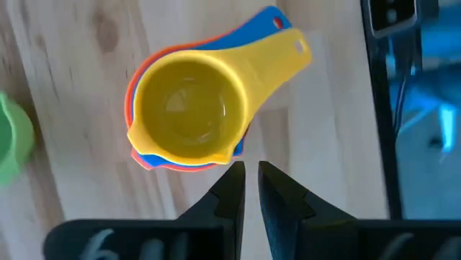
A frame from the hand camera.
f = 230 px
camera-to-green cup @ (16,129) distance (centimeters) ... 15.6
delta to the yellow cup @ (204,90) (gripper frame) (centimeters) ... left by 3.0; up by 2.6; forward by 7.2
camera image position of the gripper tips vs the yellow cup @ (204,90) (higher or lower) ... lower
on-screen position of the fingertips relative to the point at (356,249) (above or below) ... above
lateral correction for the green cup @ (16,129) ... left
